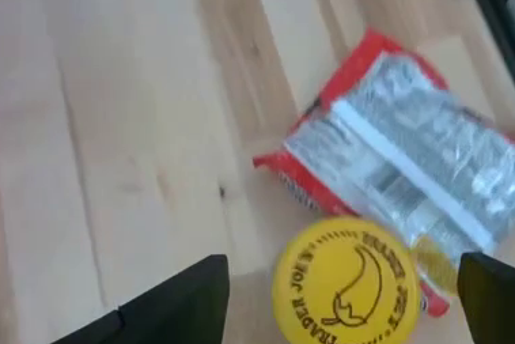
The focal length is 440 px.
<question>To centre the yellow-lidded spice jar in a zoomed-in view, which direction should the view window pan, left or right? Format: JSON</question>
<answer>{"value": "right"}</answer>
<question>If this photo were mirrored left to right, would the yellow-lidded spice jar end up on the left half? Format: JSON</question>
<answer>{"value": "yes"}</answer>
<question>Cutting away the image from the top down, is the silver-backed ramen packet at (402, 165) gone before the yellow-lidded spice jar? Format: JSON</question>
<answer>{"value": "yes"}</answer>
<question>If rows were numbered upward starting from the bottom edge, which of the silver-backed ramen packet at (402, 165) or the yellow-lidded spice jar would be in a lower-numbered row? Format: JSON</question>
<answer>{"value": "the yellow-lidded spice jar"}</answer>
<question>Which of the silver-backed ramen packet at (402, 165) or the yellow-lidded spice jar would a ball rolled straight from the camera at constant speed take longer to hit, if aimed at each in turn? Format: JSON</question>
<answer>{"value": "the silver-backed ramen packet"}</answer>
